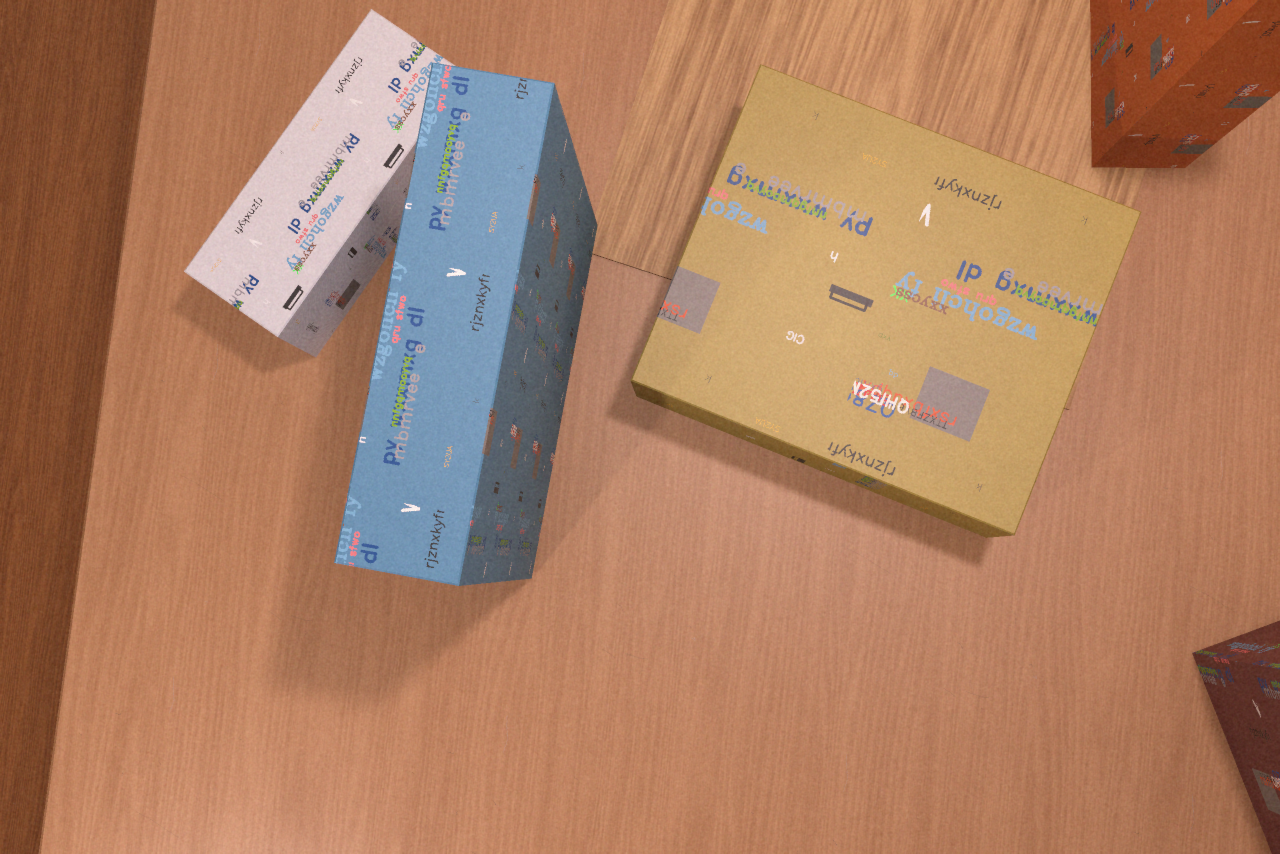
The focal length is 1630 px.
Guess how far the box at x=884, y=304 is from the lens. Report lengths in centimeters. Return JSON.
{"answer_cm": 86.1}
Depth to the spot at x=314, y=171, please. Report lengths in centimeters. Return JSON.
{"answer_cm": 87.7}
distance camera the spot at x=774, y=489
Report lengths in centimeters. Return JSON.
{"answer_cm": 94.3}
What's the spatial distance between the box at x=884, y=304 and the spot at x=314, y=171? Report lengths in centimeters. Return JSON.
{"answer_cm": 31.3}
